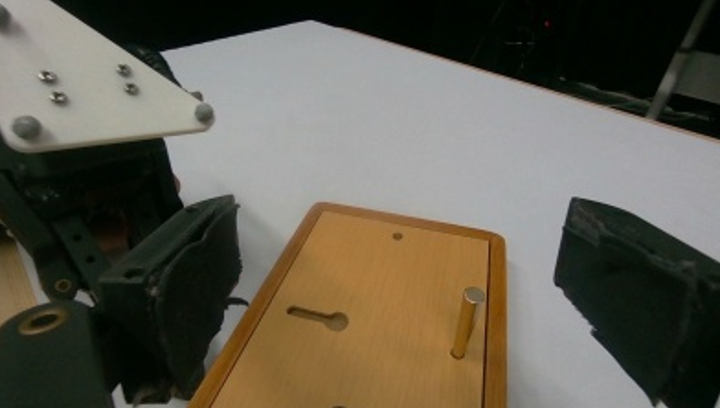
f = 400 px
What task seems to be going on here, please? The gripper seems to be positioned to handle the wooden board or the peg standing in it.
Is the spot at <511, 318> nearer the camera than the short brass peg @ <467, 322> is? no
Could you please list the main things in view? Gripper fingers, wooden board, metal peg, white tabletop, white plate with screws
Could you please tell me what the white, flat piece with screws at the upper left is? It appears to be a plate with grey round knobs, mounted above the black gripper parts.
